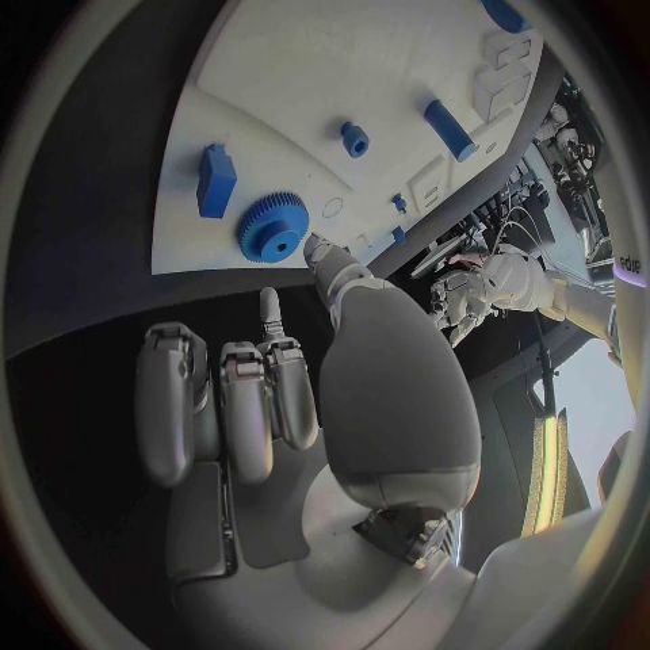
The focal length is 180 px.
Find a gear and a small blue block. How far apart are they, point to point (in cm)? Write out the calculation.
Gear: pixel (271, 226), depth ≈ 12.4 cm
Small blue block: pixel (215, 179), depth ≈ 6.1 cm
Offset across the image ≈ 1.2 cm
Depth offset = 12.4 − 6.1 = 6.3 cm
Straight-line distance = √(offset across the image² + depth offset²) = √(1.2² + 6.3²) = 6.4 cm
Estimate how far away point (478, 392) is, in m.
1.809
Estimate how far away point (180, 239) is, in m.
0.099
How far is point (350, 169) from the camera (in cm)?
11.4
